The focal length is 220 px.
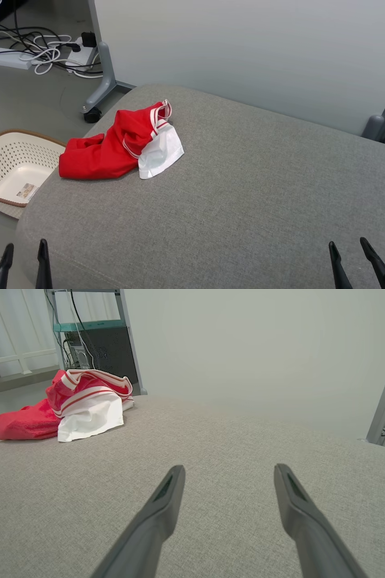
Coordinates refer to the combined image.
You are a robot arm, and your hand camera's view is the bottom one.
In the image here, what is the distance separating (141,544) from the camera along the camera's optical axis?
0.068m

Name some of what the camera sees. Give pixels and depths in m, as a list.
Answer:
- garment (69, 407): 0.426 m

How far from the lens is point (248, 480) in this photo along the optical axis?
266 millimetres

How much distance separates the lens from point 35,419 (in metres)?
0.428

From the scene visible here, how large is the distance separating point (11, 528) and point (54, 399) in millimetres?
233

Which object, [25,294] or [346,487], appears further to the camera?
[25,294]

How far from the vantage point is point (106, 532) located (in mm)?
232

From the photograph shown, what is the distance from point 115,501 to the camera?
266 mm

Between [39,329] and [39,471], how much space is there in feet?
9.414

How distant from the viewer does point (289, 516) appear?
0.249 ft

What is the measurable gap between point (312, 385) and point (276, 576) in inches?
24.38

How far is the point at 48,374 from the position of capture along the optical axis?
2.598 metres

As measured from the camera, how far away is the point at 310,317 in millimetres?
582

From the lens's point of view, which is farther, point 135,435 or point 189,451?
point 135,435

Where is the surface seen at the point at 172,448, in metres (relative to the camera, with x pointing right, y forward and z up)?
(-0.030, 0.355, -0.024)

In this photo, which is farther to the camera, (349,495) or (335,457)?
(335,457)

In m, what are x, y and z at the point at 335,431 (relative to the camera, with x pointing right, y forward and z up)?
(0.446, 0.640, 0.008)

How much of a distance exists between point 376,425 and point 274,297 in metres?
0.467
